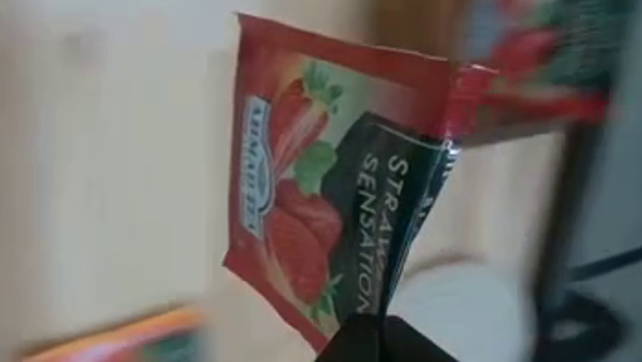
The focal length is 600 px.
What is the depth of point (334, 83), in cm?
11.6
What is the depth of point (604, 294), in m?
2.339
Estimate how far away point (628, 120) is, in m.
1.995
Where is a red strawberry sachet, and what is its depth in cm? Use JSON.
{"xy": [354, 113], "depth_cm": 11.3}
